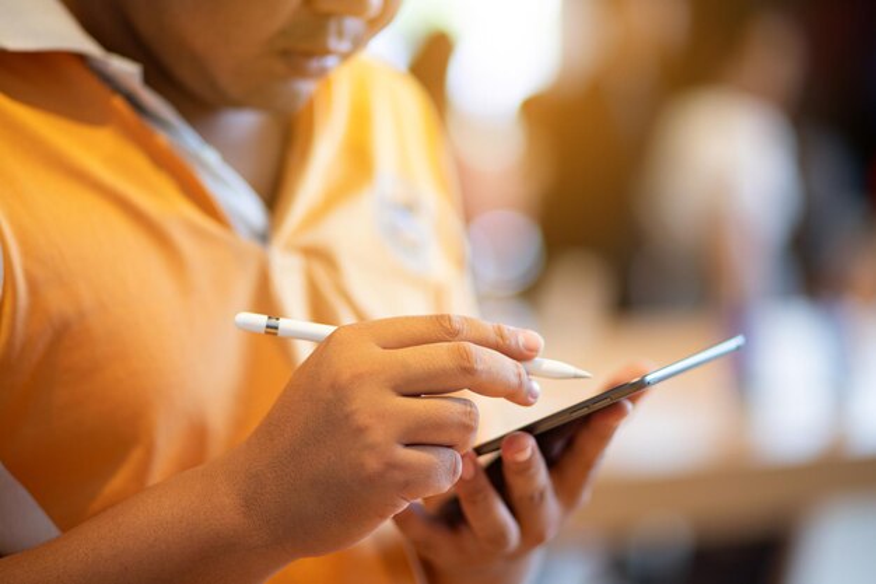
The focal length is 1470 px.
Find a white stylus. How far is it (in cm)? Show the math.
Pixel: (326, 329)
Endpoints: (234, 318), (589, 374)
Size in the image = √((589 − 234)² + (374 − 318)²) = 359 px
Physical size ≈ 16.4 cm
Distance from the camera = focal length × physical size ÷ size in the image = 1470 × 16.4 ÷ 359 = 67.2 cm
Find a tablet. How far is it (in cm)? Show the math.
Pixel: (573, 416)
Endpoints: (438, 509), (740, 335)
Size in the image = √((740 − 438)² + (509 − 335)²) = 349 px
Physical size ≈ 17.1 cm
Distance from the camera = focal length × physical size ÷ size in the image = 1470 × 17.1 ÷ 349 = 72.0 cm
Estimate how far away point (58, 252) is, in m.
0.674
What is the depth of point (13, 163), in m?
0.679
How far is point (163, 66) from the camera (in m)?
0.770
